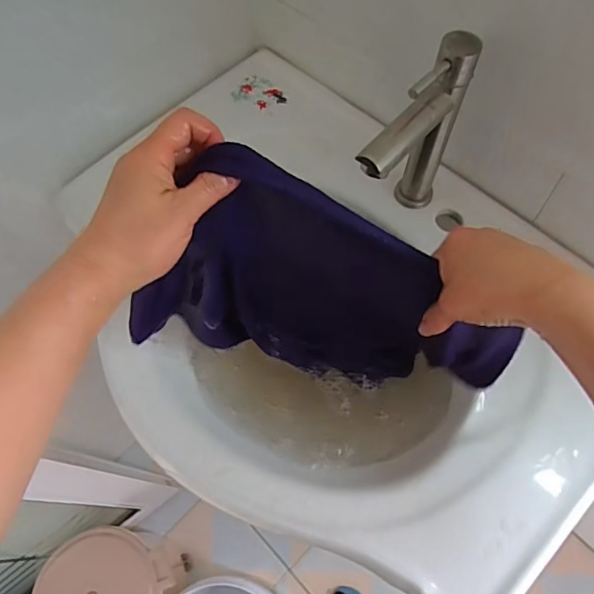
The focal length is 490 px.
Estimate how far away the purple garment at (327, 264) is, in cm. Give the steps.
Edges: (133, 292), (515, 353)
Physical size ≈ 31.5 cm
Size in the image = √((515 − 133)² + (353 − 292)²) = 387 px
Distance = focal length × physical size ÷ size in the image = 490 × 31.5 ÷ 387 = 39.9 cm
